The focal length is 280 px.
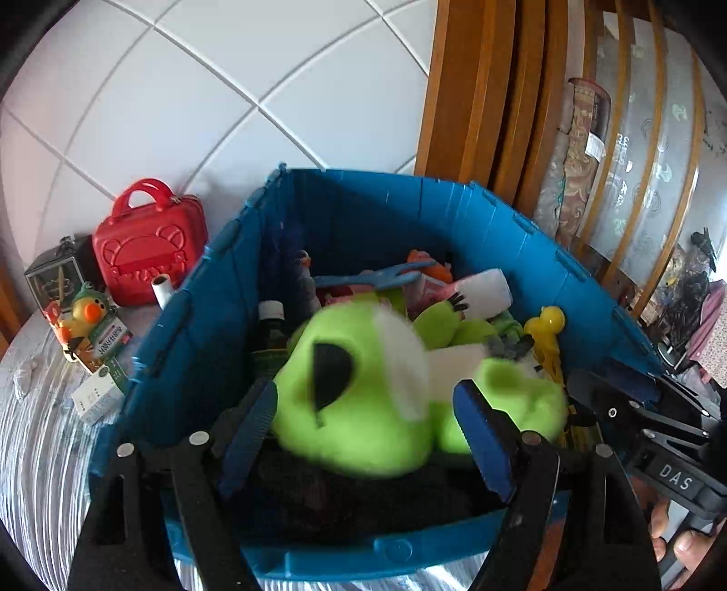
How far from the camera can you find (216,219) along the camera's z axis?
2.134 feet

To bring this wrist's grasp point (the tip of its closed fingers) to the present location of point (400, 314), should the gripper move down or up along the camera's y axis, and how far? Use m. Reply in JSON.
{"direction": "up", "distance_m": 0.027}

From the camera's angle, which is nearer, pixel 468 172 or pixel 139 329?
pixel 139 329

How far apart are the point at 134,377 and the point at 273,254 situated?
0.799ft

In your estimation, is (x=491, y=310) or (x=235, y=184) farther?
(x=235, y=184)

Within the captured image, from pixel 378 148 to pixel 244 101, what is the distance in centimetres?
38.6

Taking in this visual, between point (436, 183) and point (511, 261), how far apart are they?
0.240 metres

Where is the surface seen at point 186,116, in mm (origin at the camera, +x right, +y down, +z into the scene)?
(-421, -457, 449)

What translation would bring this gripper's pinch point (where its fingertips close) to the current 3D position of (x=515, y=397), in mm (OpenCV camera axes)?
(82, 13, -3)

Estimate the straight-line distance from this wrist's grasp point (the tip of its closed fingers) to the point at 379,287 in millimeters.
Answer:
194

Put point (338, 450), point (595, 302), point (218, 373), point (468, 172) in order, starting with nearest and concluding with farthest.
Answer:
1. point (338, 450)
2. point (218, 373)
3. point (595, 302)
4. point (468, 172)

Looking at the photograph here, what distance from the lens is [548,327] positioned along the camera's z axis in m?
0.260

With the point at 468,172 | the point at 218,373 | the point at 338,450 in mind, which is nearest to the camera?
the point at 338,450

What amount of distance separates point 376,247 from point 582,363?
1.462 ft

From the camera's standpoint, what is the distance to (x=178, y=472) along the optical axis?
5.1cm

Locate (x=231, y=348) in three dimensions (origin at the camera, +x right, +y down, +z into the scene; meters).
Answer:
(-0.106, 0.033, 0.207)

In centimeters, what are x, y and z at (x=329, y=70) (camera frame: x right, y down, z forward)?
(-8.2, -58.4, 50.0)

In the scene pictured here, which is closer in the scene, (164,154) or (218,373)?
(218,373)

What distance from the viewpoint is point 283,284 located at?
0.319m

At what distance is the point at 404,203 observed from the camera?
53.1 centimetres

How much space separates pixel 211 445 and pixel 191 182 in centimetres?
72.7

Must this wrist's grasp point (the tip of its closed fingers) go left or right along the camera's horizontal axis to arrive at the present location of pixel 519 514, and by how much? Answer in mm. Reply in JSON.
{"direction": "right", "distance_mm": 35}

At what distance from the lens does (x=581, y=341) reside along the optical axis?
0.782 ft

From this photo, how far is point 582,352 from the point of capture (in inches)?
9.25

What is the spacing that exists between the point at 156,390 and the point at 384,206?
51.1 centimetres

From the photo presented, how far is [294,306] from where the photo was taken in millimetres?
309

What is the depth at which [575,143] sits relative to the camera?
27.21 inches
